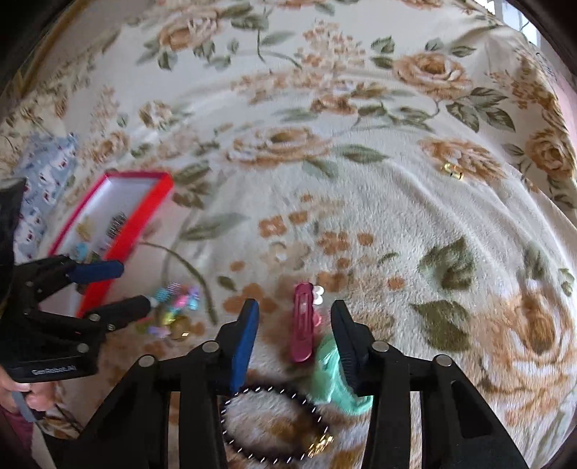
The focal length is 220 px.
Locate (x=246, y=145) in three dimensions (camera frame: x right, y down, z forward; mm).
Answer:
(-67, -148, 296)

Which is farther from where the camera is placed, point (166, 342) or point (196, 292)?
point (196, 292)

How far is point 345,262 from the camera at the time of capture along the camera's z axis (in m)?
0.17

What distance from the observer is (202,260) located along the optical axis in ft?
0.64

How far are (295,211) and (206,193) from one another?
0.407ft

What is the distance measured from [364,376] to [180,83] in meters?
0.62

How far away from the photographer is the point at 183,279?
0.19m

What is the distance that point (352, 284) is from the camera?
15.8 cm

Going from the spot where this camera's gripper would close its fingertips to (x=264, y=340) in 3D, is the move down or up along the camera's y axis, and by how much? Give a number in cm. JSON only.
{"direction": "down", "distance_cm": 2.7}

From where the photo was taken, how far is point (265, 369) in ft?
0.43

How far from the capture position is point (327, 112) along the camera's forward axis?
0.33m

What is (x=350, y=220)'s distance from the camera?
19.1cm

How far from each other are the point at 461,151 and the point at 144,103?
2.277ft

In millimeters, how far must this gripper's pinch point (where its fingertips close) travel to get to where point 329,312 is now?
32

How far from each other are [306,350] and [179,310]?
11.0cm

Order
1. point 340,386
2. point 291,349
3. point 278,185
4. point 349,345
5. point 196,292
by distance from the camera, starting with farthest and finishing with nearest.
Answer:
point 278,185 → point 196,292 → point 291,349 → point 340,386 → point 349,345

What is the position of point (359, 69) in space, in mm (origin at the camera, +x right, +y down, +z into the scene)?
(143, -379, 346)

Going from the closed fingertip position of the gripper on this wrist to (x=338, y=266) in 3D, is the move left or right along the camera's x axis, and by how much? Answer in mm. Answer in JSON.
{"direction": "right", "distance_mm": 34}

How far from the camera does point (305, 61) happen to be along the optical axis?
35.3 cm

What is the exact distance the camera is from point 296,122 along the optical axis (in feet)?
1.04

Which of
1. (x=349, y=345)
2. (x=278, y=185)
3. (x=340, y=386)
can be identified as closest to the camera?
(x=349, y=345)

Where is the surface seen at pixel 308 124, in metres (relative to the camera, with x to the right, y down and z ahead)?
(0.024, -0.190, 0.307)

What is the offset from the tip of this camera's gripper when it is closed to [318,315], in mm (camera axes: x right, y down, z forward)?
(17, 10, 16)

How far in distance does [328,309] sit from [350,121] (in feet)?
0.97

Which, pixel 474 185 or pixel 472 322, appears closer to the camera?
pixel 472 322

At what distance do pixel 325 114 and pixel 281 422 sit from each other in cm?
40.6
